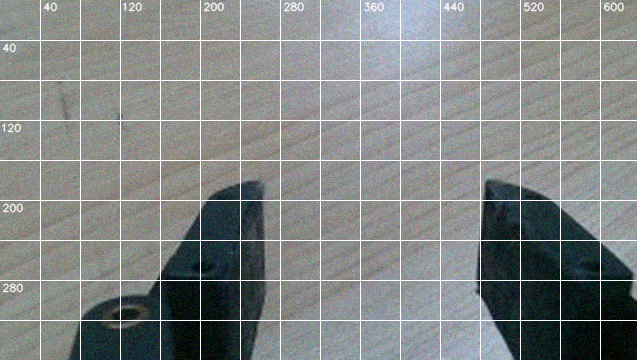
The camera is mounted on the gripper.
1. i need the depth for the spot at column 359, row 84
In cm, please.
22.8 centimeters
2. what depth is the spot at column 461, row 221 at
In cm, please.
18.1 centimeters
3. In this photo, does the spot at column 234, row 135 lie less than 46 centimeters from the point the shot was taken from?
yes
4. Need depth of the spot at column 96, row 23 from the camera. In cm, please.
26.6 centimeters
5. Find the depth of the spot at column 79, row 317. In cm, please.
16.6 centimeters
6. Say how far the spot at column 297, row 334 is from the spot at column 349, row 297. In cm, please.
2.0 centimeters
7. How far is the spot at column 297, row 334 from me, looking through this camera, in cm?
15.9 centimeters
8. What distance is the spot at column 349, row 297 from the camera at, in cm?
16.5 centimeters
